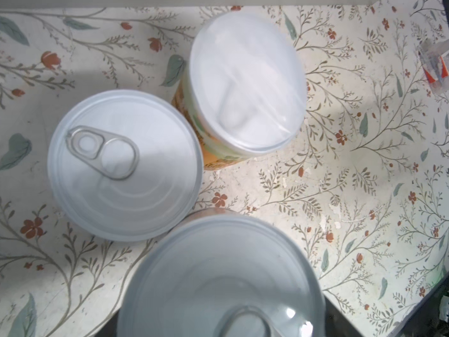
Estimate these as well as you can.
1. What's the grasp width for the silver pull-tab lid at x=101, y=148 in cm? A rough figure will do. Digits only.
2
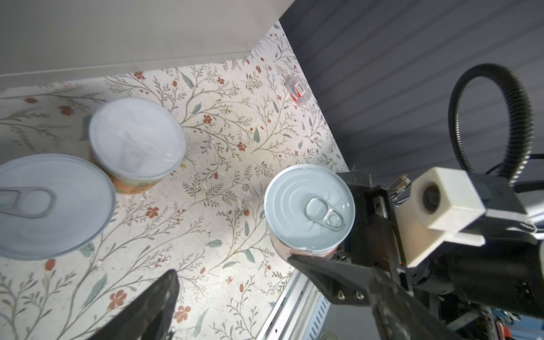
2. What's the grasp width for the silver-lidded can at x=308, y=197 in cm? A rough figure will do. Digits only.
7
